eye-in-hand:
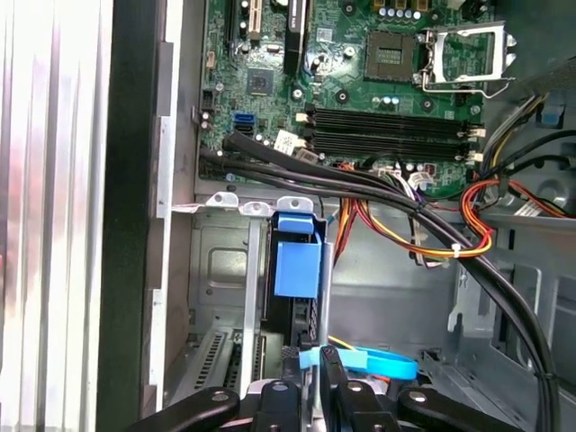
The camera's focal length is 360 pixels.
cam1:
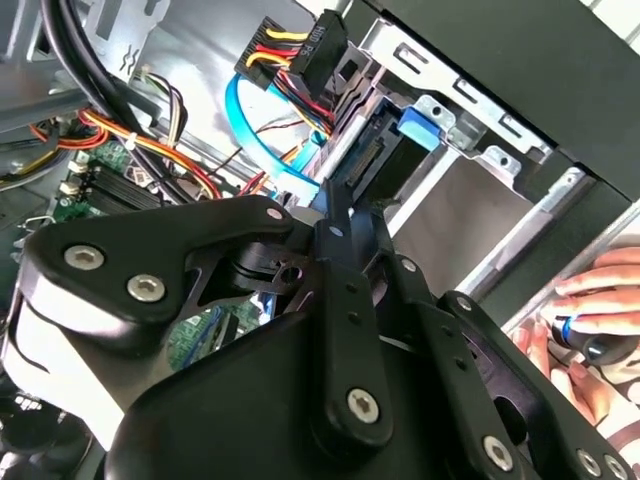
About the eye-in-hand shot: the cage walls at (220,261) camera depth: 323mm
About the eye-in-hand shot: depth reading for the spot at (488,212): 291mm
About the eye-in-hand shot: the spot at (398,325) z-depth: 337mm
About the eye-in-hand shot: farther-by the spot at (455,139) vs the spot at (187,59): 48mm
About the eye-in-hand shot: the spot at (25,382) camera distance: 328mm
